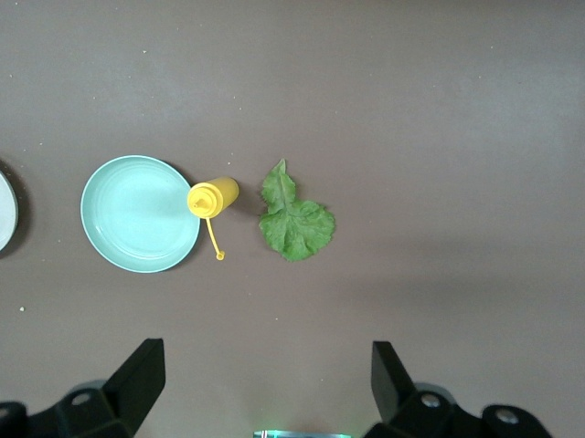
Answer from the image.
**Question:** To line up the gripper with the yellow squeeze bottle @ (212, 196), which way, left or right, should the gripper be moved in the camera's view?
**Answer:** left

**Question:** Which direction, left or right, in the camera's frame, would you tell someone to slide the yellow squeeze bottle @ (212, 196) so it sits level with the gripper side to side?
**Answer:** right

